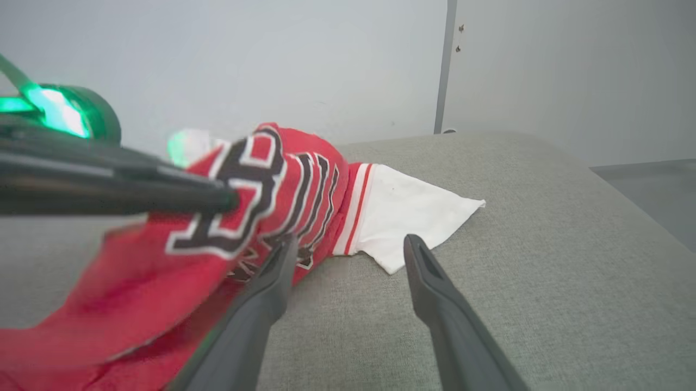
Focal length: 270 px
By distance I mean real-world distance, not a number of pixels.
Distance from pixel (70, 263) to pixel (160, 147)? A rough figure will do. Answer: 43cm
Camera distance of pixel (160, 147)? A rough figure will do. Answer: 60cm
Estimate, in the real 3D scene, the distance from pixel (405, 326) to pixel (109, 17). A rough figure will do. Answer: 68cm
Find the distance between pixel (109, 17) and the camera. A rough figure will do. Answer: 44cm
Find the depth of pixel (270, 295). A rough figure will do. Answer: 8cm
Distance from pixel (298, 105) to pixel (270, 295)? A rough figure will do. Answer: 55cm
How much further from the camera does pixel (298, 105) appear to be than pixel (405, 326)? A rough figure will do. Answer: 37cm
